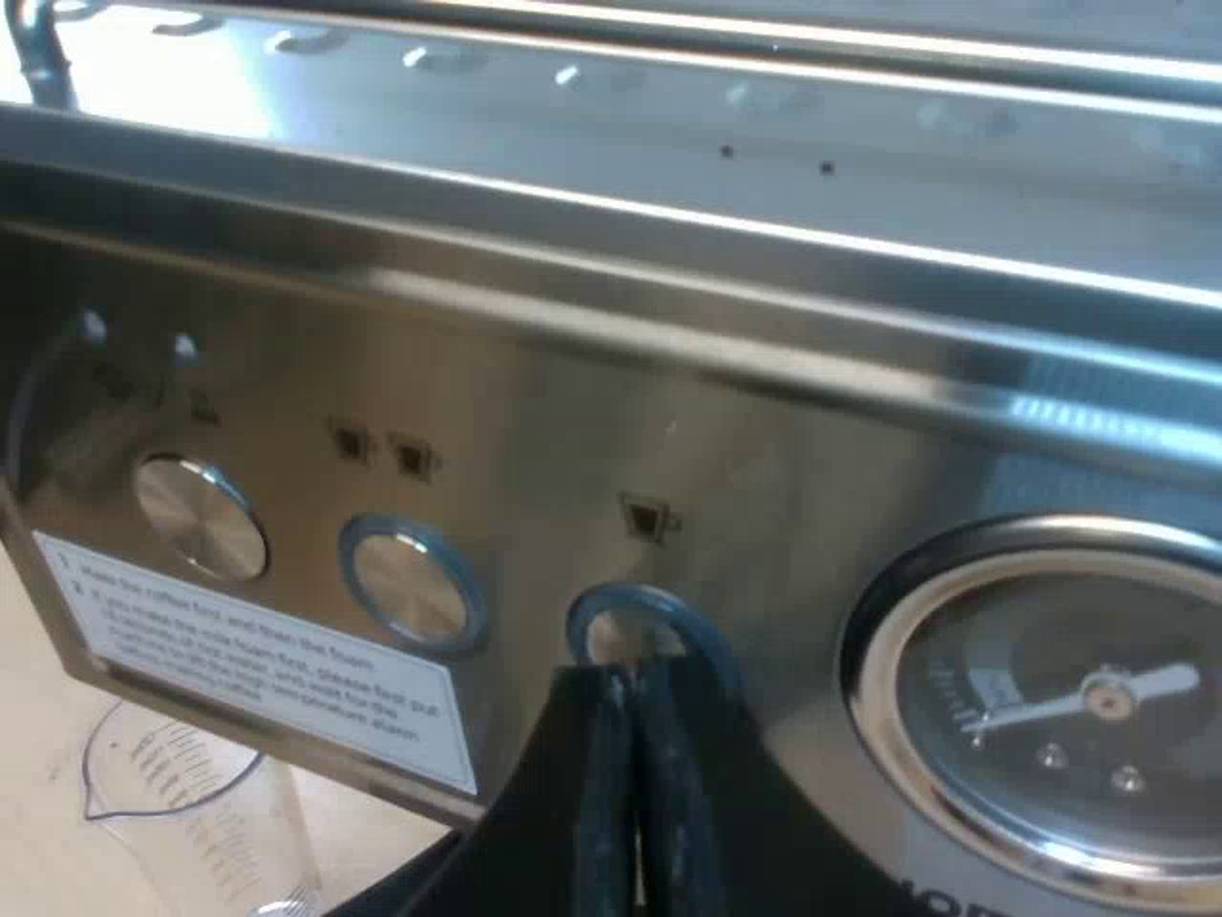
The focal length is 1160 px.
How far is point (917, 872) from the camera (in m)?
0.125
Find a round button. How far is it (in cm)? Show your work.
Location: (197, 511)
Opposite edges: (147, 460), (259, 572)
Size in pixels = √((259 - 147)² + (572 - 460)²) = 158 px
True size ≈ 1.9 cm
Distance from the camera = focal length · true size / size in pixels = 1160 · 1.9 / 158 = 13.9 cm
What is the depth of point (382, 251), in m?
0.107
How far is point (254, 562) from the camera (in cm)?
14.5
